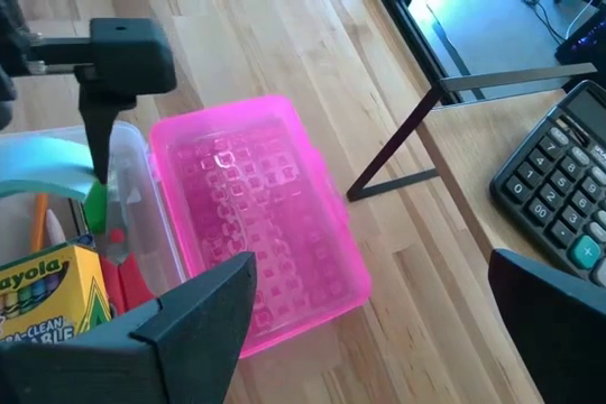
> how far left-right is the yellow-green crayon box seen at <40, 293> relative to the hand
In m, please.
0.198 m to the left
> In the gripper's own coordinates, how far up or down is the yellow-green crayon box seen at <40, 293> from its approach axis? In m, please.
0.075 m down
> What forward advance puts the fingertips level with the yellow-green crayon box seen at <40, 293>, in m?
0.093 m
